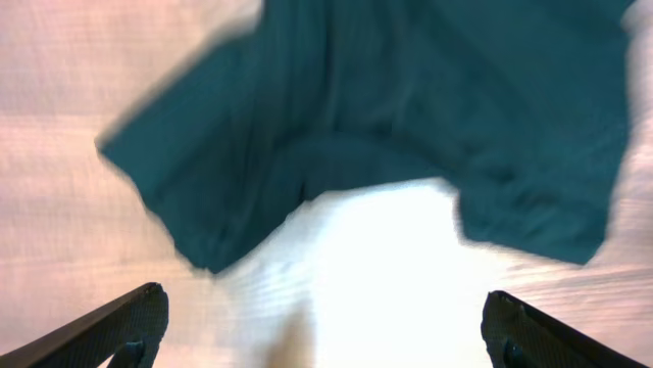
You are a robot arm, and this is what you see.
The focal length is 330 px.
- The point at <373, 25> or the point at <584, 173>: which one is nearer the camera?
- The point at <373, 25>
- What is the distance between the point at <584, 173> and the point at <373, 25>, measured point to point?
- 0.253 m
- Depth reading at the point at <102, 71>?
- 0.318 m
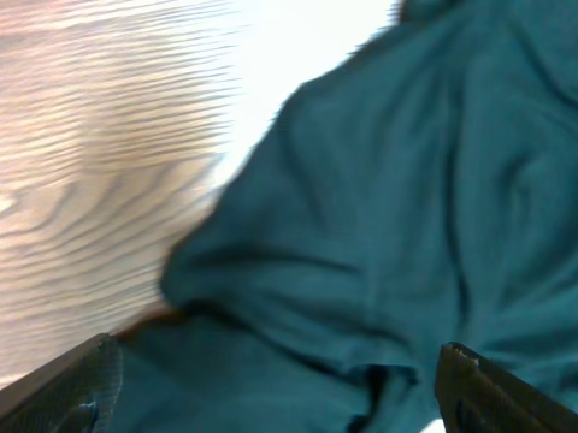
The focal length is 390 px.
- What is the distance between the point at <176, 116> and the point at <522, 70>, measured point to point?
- 0.225 m
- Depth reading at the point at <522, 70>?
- 0.256 m
